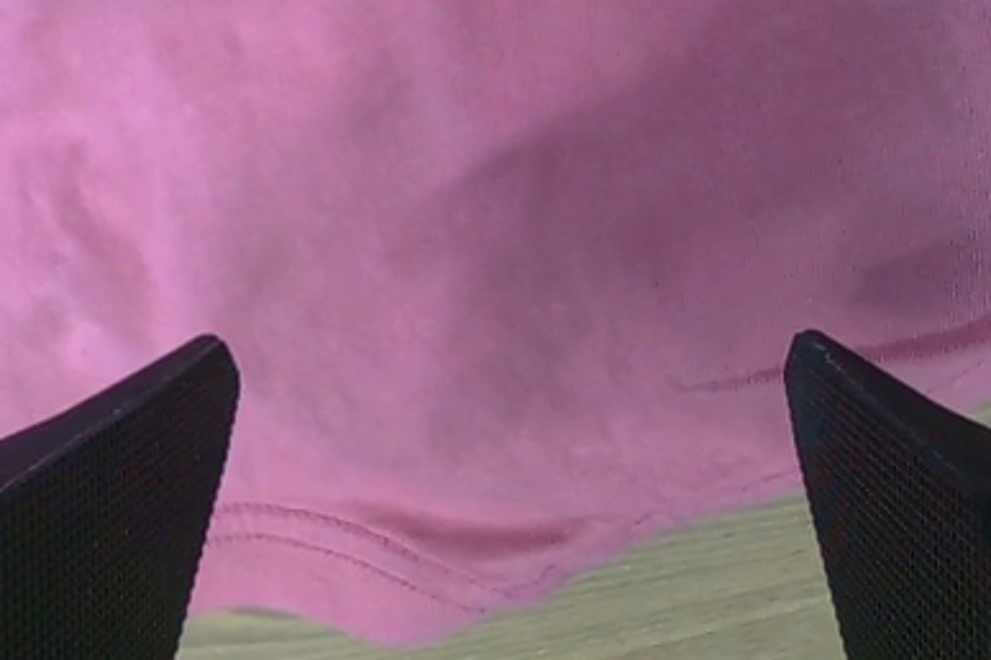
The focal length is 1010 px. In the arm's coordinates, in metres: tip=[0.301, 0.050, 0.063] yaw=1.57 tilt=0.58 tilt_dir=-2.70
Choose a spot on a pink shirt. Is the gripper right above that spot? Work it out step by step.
Pink shirt: pixel (505, 16)
Where the gripper would land: (583, 239)
Gap right in the picture ≈ -0.014 m
Gap up in the picture ≈ 0.043 m
Picture right, in the arm's axes = (cos(yaw), sin(yaw)) = (cos(1.57), sin(1.57)) = (0.001, 1.000)
Picture up, in the arm's axes = (-sin(yaw), cos(yaw)) = (-1.000, 0.001)
Move = gap right × picture right + gap up × picture up = -0.014 × (0.001, 1.000) + 0.043 × (-1.000, 0.001) = (-0.043, -0.014) m
Goal = tip + move = (0.301, 0.050) + (-0.043, -0.014) = (0.258, 0.036) m
Distance to move = √((-0.043)² + (-0.014)²) = 0.045 m
Lined up (within 0.02 m)? 0.045 ≥ 0.02, so no
